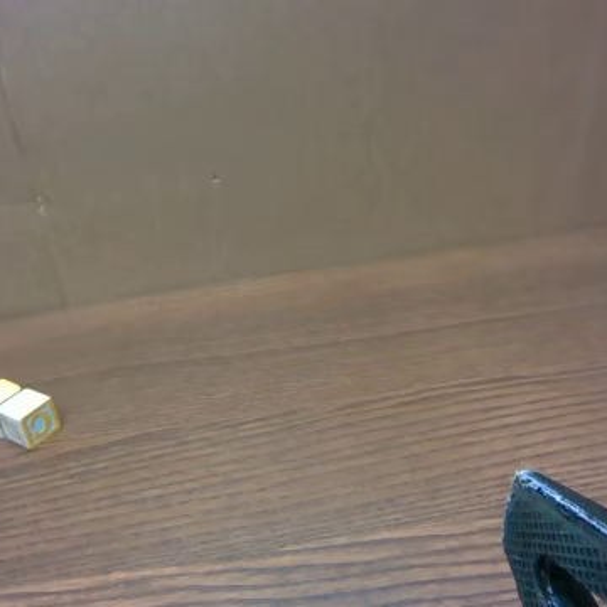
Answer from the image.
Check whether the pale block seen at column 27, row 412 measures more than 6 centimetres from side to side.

No

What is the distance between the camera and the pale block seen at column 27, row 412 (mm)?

Around 402 millimetres.

